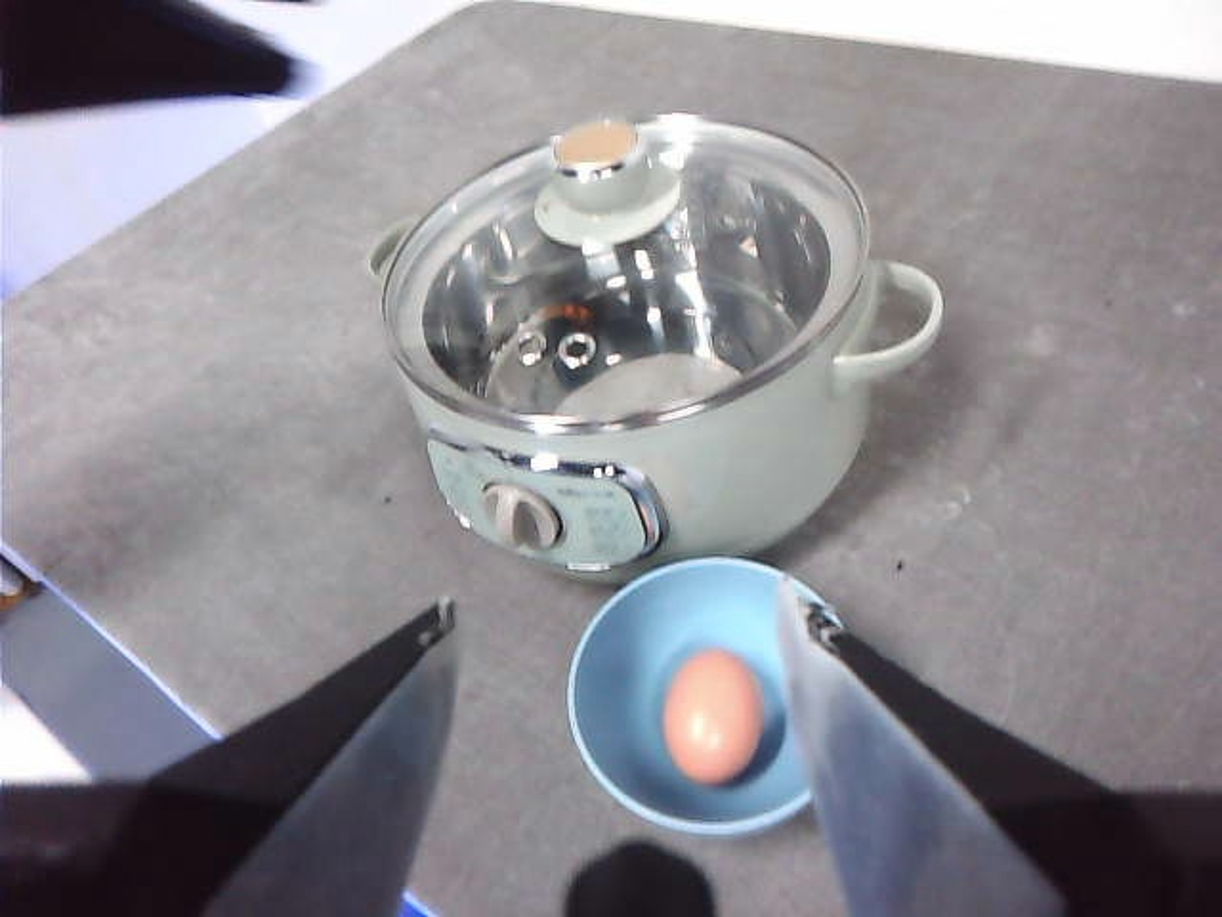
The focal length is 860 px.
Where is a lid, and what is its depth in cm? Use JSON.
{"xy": [625, 276], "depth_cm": 50.3}
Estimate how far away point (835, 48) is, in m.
0.804
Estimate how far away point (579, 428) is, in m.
0.353
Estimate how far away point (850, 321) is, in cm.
38.0
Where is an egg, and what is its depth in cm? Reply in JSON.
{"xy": [715, 702], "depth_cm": 36.6}
